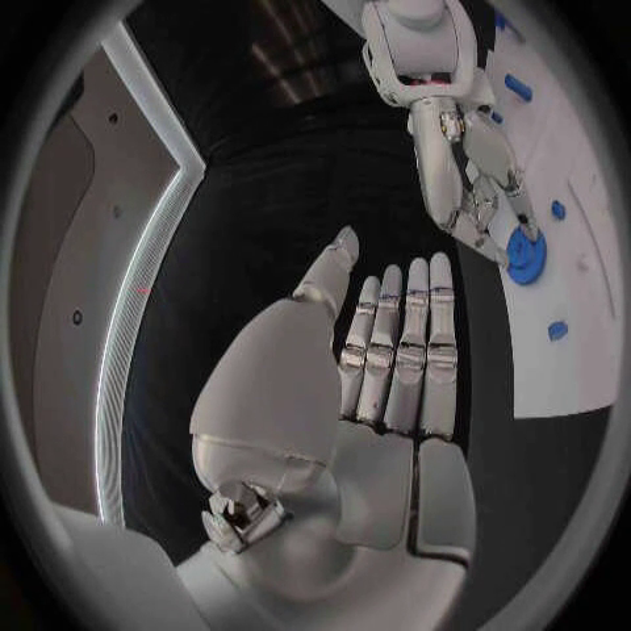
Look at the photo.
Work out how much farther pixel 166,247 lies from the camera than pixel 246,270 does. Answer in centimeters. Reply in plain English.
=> Around 22.5 cm deeper.
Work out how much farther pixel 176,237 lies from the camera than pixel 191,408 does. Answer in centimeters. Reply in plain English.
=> Around 41.1 cm deeper.
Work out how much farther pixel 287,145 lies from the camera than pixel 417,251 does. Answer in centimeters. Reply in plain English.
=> Around 46.4 cm deeper.
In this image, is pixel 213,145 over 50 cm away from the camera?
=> yep
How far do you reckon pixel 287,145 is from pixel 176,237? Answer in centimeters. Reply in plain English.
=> They're about 97.8 cm apart.
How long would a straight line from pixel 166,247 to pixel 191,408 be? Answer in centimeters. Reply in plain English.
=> They're about 99.2 cm apart.
